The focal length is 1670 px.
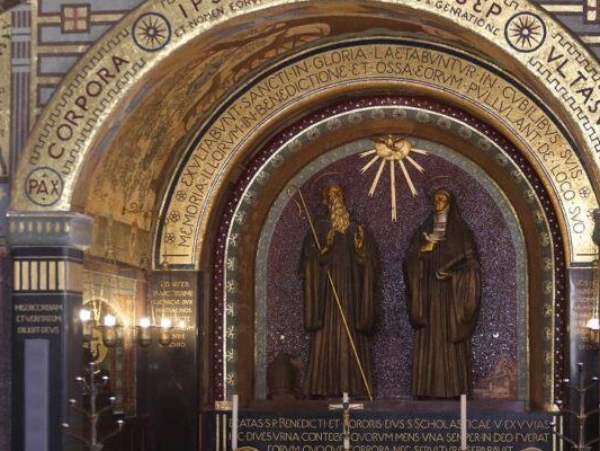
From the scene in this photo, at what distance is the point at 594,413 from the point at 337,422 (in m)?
3.00

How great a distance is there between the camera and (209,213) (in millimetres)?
19039

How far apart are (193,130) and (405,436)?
4192mm

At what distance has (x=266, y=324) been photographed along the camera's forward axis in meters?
19.8

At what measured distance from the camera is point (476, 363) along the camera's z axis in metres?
19.5

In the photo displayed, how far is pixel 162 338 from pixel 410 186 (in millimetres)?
3499

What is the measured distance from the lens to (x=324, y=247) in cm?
1967

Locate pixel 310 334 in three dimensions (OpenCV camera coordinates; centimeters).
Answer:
(12, 128, 1969)

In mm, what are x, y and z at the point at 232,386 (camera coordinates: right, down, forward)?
(-779, 1851, 19284)

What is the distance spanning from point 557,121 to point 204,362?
4.80 metres

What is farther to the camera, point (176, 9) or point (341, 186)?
point (341, 186)

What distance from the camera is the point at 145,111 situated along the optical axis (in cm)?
1744

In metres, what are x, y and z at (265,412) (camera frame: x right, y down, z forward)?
(-0.39, 2.09, 18.78)

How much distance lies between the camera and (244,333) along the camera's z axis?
64.0ft

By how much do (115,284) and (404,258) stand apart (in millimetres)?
3575

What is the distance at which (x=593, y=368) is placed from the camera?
1814 centimetres

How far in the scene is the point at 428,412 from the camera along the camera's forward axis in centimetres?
1855

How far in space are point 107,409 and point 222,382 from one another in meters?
2.26

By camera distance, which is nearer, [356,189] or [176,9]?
[176,9]

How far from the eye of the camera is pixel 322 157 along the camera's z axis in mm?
19764
